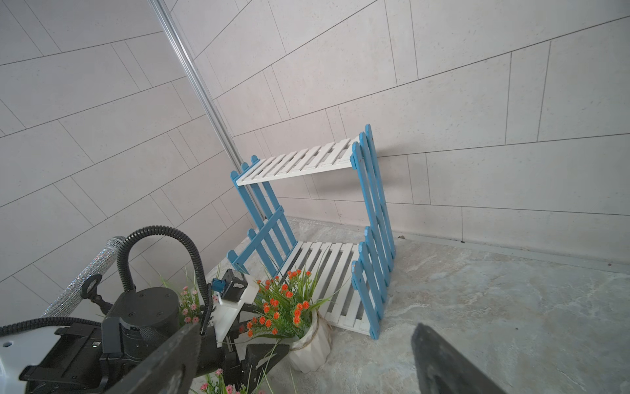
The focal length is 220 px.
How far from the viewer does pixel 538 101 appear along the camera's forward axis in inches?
12.90

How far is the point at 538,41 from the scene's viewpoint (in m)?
0.299

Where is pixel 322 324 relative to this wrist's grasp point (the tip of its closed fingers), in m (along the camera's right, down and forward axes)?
(0.031, 0.150, 0.310)

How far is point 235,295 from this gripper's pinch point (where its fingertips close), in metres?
0.265

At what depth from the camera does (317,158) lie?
0.374 metres

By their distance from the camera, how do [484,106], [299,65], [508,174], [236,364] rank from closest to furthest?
[236,364] < [484,106] < [508,174] < [299,65]

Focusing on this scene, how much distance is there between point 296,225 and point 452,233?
48.0 cm

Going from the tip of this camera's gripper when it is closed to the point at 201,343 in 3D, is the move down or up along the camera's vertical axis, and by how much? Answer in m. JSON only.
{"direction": "down", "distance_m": 0.127}

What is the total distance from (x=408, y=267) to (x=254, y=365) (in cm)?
35.8

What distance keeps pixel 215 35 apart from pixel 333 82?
41.0 cm

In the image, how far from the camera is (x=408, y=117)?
0.446m

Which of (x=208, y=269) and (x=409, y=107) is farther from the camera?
(x=208, y=269)

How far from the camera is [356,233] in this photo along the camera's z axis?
65.2cm

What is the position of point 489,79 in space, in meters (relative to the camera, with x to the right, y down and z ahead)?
(0.289, -0.188, 0.346)

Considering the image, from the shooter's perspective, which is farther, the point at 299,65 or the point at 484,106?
the point at 299,65

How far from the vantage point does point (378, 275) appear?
411mm

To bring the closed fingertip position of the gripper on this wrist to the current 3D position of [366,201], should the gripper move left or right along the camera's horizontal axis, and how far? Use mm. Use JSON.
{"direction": "right", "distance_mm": 98}

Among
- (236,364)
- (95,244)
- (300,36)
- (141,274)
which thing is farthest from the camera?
(141,274)

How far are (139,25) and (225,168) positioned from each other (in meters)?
0.481

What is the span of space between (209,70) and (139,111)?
253mm

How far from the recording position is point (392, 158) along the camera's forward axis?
0.511m

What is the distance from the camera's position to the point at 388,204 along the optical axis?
23.04 inches

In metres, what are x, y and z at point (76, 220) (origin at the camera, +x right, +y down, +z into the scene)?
(-0.640, 0.031, 0.615)

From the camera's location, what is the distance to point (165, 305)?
27.2 cm

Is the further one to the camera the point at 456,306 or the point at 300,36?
the point at 300,36

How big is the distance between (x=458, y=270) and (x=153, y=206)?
0.880 meters

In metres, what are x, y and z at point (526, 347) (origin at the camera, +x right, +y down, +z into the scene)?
(0.315, 0.185, 0.313)
